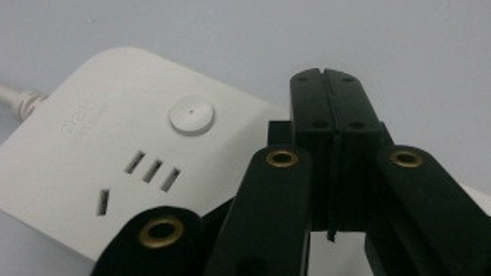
Question: Not the length, the width: how wide is the round button? Tell me briefly.
Answer: Somewhere near 1.4 cm.

Question: From where this photo was taken, how far away is the round button? Tell me briefly.
Answer: Roughly 12.3 cm from the viewpoint.

Question: I need the actual distance from the white power strip at column 140, row 138 to the round button at column 193, row 109, not the on-screen one. Tell me briefly.
Answer: Approximately 1.9 cm.

Question: Work out how far the white power strip at column 140, row 138 is from the camera's viewpoint. Tell me briefly.
Answer: 11.7 cm.

